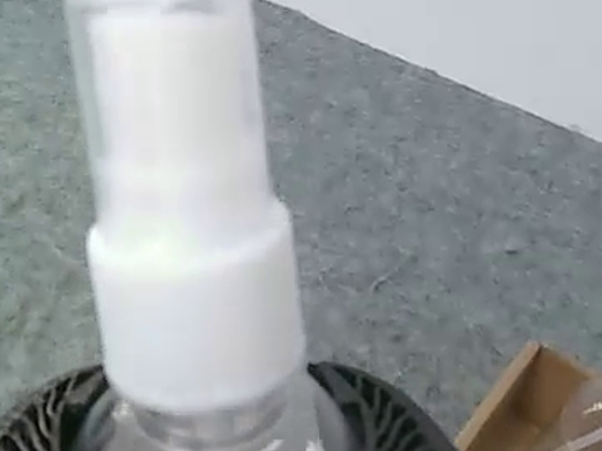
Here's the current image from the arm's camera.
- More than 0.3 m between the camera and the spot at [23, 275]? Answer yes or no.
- Yes
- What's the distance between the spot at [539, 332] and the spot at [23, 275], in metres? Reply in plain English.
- Straight line: 0.311 m.
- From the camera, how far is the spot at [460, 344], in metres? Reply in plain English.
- It's roughly 0.448 m from the lens.
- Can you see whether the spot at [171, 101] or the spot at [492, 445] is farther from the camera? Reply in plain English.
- The spot at [492, 445] lies farther out.
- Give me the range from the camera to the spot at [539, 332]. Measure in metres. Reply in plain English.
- About 0.459 m from the camera.
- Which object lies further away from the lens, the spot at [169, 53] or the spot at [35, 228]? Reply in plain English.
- The spot at [35, 228] is more distant.
